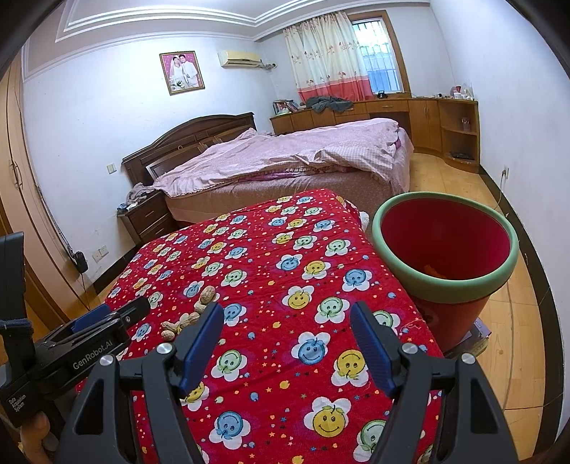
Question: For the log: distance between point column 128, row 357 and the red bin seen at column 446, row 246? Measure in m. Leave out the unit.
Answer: 0.60

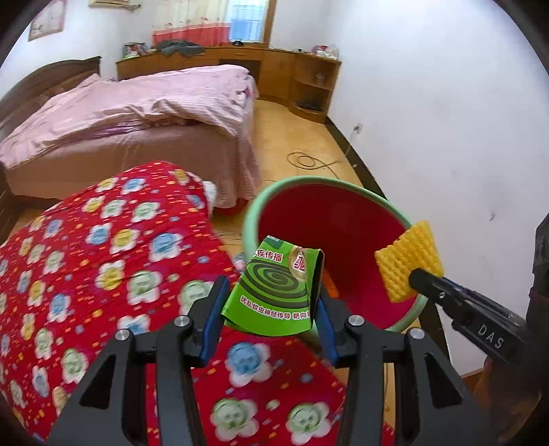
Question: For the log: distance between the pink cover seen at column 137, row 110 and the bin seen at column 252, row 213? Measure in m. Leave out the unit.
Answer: 0.80

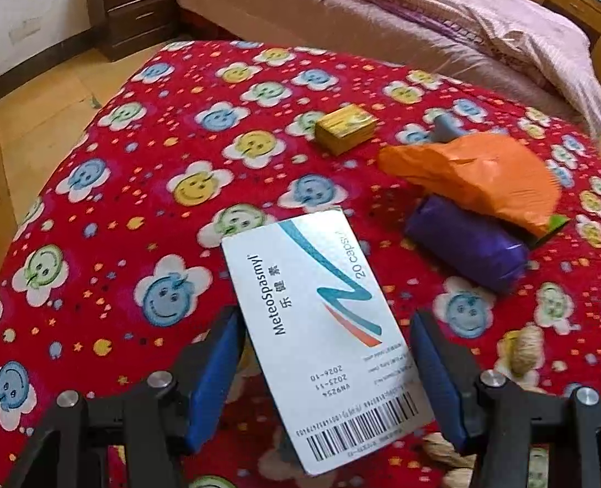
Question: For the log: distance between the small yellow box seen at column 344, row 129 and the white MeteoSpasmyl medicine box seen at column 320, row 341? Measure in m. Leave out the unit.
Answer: 0.16

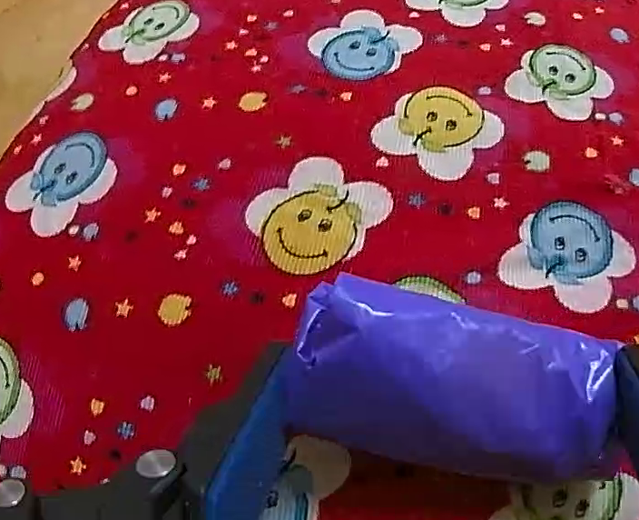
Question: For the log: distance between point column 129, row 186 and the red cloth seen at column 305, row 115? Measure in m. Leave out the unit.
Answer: 0.06

